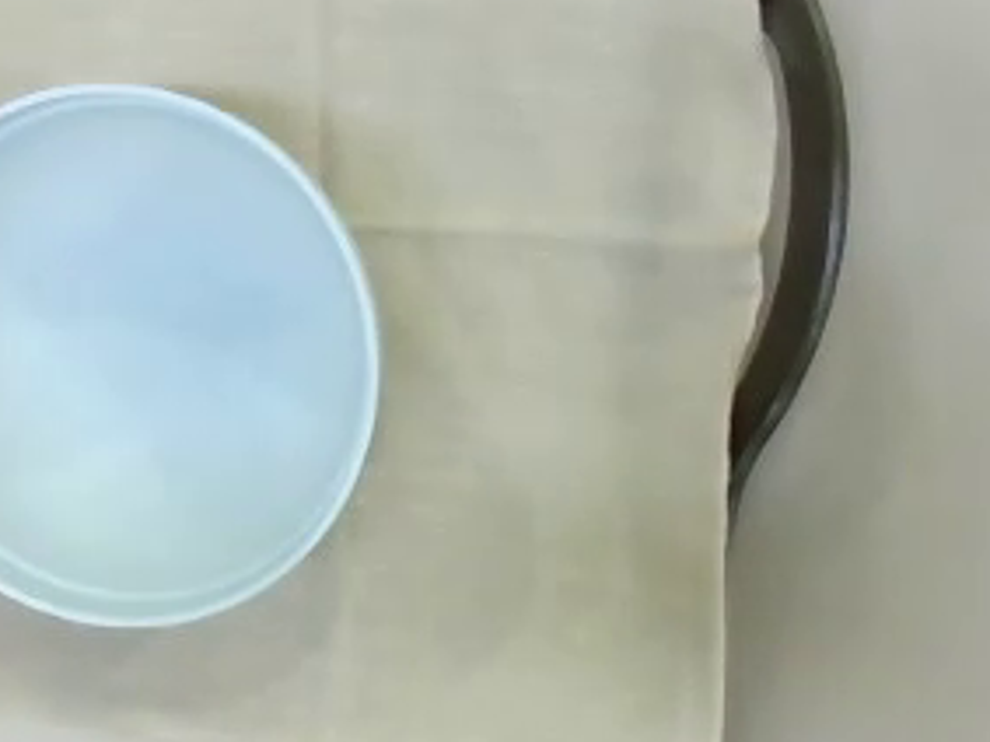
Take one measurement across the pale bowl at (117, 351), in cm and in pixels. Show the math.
Actual size ≈ 11.4 cm
Edges: (118, 89), (118, 628)
Apparent size = 628 - 89 = 539 px
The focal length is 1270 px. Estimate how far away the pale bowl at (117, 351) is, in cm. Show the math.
Depth = focal length * actual size / apparent size = 1270 * 11.4 / 539 = 26.9 cm
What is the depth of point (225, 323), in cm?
29.3
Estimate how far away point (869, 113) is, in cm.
27.3
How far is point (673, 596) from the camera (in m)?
0.288
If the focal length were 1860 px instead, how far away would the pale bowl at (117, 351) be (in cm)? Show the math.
Depth = focal length * actual size / apparent size = 1860 * 11.4 / 539 = 39.3 cm
